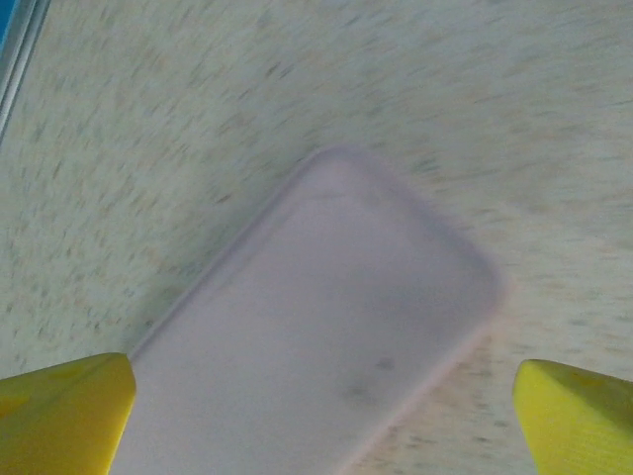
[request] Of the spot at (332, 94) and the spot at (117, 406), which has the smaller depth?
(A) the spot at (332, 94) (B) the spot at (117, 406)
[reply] B
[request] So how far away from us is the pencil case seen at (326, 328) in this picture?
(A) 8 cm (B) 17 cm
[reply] B
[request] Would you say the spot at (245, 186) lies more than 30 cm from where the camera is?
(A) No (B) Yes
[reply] A
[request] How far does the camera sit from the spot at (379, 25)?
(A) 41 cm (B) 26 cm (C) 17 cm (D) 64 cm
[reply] C
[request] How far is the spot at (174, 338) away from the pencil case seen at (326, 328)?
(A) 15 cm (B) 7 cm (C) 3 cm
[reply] B
